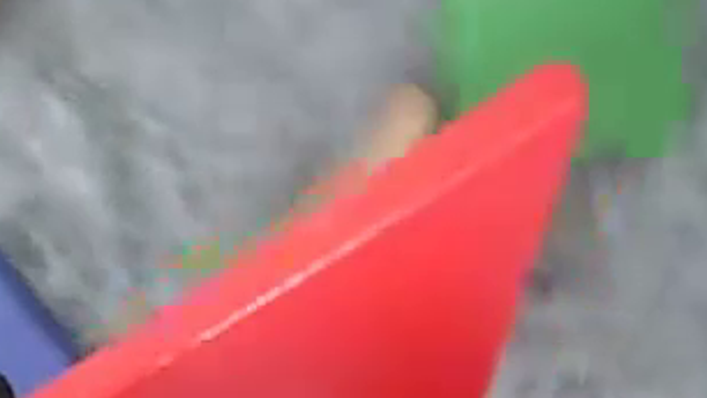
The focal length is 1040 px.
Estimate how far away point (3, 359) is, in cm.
18.8
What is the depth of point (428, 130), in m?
0.179
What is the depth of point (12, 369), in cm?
18.9
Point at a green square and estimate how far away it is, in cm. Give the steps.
Pixel: (569, 26)
Edges: (439, 18), (691, 33)
Size in pixels = √((691 − 439)² + (33 − 18)²) = 252 px
Actual size ≈ 4.4 cm
Depth = focal length × actual size ÷ size in pixels = 1040 × 4.4 ÷ 252 = 18.2 cm
